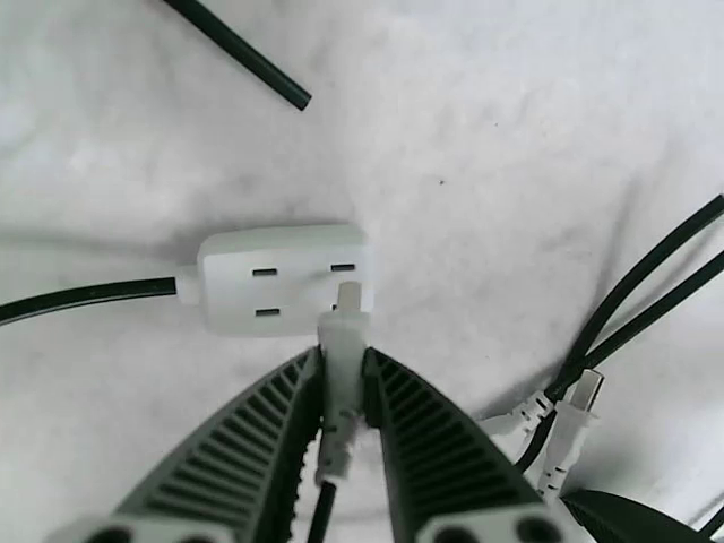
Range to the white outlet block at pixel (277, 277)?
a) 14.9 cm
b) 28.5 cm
a)
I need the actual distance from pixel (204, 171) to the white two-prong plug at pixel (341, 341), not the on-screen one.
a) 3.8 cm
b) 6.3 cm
b)
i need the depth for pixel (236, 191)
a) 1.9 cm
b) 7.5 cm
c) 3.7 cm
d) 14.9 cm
d)
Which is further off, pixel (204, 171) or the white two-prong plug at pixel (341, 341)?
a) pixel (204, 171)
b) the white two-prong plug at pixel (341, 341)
a)
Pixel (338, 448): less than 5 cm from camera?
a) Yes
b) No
b)
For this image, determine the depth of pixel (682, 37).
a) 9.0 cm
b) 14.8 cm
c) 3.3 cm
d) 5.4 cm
b)
